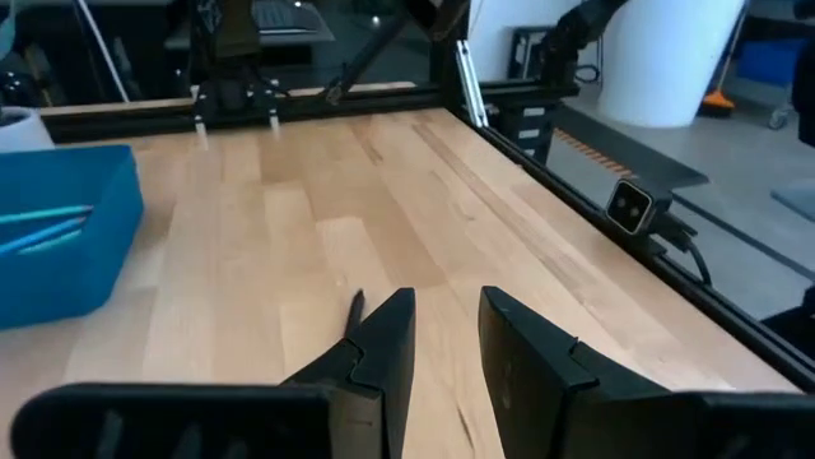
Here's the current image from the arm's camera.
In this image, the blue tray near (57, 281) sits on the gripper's left.
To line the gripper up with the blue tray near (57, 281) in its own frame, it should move 10.4in to the left and 3.0in down.
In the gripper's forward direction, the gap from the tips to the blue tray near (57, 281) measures 6.5in.
